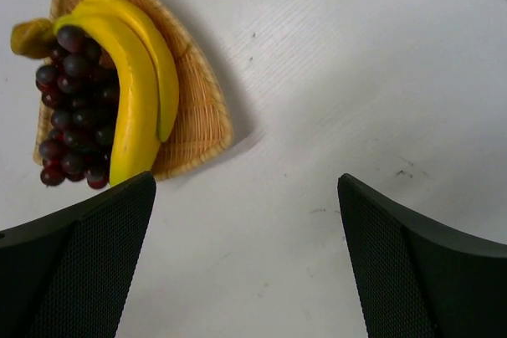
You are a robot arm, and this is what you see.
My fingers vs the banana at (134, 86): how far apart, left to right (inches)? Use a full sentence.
With respect to the gripper tips, the lateral displacement of the banana at (134, 86) is 3.8 inches to the left.
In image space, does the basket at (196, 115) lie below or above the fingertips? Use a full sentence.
In the photo, the basket at (196, 115) is above the fingertips.
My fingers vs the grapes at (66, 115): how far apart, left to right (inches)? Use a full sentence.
With respect to the gripper tips, the lateral displacement of the grapes at (66, 115) is 6.5 inches to the left.
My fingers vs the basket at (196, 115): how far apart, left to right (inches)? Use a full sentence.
With respect to the gripper tips, the lateral displacement of the basket at (196, 115) is 2.2 inches to the left.
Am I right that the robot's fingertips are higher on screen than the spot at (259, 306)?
Yes.
